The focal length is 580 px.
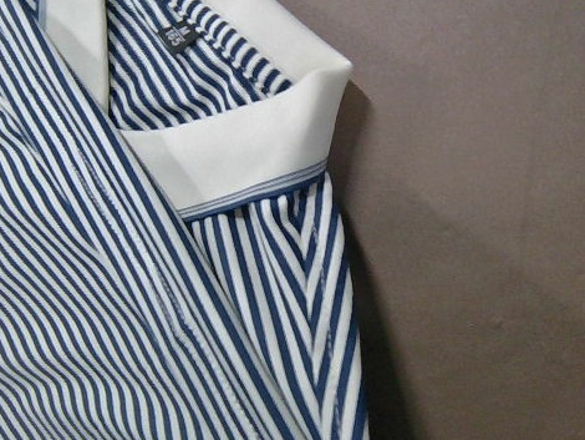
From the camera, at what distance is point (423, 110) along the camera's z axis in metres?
0.209

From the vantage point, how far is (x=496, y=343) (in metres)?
0.194

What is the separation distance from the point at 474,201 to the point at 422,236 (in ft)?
0.072

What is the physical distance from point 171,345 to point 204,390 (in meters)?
0.022

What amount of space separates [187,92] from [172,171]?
33 mm

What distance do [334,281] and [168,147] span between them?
0.276 ft

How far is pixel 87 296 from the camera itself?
0.239 meters

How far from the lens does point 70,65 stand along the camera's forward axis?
246 millimetres

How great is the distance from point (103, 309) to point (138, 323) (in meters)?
0.019

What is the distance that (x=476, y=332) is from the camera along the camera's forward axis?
0.647 ft

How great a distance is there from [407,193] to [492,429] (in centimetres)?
8.6

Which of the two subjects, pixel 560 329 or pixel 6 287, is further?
pixel 6 287

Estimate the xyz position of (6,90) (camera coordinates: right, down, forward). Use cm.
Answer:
(-12.5, -5.7, 25.7)

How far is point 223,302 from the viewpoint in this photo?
8.28 inches

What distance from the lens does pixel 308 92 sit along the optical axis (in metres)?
0.199

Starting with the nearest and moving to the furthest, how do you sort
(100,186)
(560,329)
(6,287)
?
(560,329), (100,186), (6,287)

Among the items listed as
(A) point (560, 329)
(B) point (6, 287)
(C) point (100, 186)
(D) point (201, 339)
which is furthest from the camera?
(B) point (6, 287)

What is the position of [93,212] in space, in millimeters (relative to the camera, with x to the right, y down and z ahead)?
(-80, -3, 234)

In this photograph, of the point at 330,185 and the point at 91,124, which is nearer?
the point at 330,185

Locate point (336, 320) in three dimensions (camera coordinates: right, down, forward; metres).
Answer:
(0.015, 0.034, 0.194)

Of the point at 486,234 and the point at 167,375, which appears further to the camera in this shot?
the point at 167,375

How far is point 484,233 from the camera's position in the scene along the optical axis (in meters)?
0.198

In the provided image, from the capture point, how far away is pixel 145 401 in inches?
8.89
